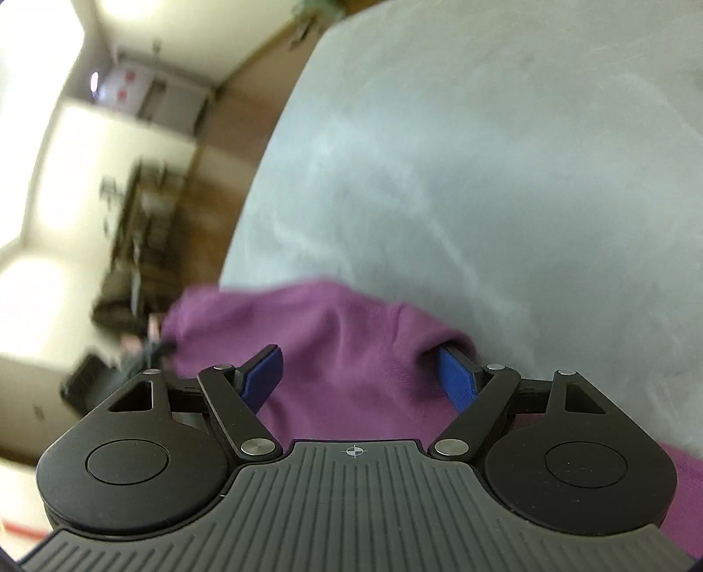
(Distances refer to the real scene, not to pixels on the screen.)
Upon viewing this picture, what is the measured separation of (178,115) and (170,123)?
15.2 cm

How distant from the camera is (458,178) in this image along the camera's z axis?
0.677ft

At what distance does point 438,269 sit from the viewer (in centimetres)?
20.7

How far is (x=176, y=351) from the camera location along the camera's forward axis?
0.300 m

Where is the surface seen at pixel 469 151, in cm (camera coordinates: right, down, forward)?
(7.5, -8.8, 20.2)

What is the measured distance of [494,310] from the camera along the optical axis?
0.567 ft

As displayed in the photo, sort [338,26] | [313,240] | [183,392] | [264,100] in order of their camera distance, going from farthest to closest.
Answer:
[264,100]
[338,26]
[313,240]
[183,392]

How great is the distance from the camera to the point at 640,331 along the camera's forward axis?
10.9cm

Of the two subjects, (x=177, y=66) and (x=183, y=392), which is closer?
(x=183, y=392)

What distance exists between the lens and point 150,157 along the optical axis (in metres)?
3.050

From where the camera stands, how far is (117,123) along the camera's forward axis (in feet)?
8.895

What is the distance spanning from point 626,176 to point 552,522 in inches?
6.49

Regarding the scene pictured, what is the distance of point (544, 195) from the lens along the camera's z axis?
0.158 metres

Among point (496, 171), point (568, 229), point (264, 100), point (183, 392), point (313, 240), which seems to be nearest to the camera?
point (183, 392)

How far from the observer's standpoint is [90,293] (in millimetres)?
2848

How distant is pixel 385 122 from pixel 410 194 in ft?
0.292

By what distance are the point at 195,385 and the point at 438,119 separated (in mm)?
238

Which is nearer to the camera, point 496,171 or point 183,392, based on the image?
point 183,392

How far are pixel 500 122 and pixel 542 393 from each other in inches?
7.02

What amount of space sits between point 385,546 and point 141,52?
447.9 cm

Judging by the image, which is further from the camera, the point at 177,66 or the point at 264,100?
the point at 177,66

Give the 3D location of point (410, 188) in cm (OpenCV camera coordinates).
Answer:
(3.9, -7.0, 23.7)

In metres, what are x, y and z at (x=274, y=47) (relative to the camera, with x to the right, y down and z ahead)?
(-0.778, -2.177, 2.429)
